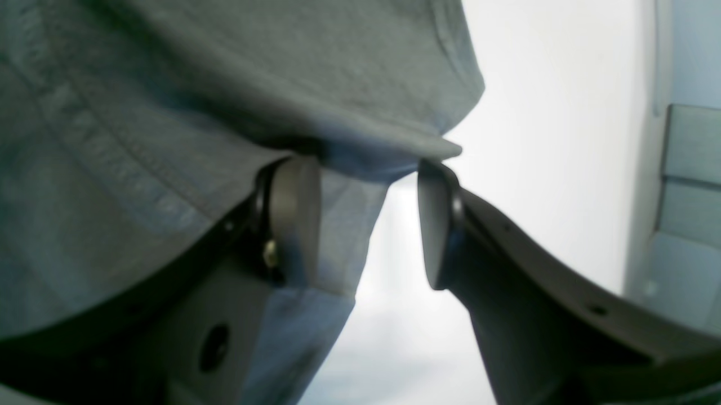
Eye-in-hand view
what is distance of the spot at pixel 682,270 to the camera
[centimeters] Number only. 45.4
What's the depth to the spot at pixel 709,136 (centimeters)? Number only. 34.7
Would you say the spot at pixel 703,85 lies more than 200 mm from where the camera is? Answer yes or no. yes
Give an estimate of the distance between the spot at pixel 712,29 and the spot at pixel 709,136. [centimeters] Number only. 12.1
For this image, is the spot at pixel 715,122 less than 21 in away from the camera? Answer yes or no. yes
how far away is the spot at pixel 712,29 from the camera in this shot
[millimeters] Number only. 295
